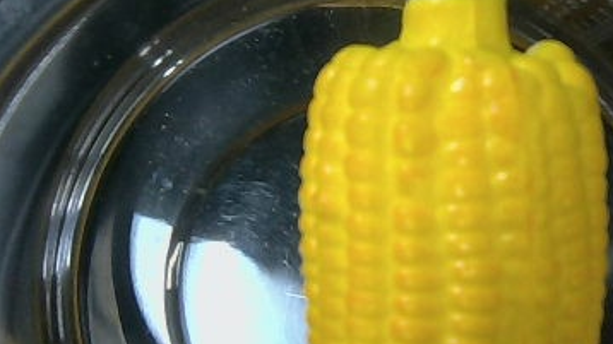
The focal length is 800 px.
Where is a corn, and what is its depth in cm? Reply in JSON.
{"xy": [452, 195], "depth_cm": 12.5}
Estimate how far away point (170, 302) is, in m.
0.256
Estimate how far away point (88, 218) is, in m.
0.231
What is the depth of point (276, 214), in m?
0.260
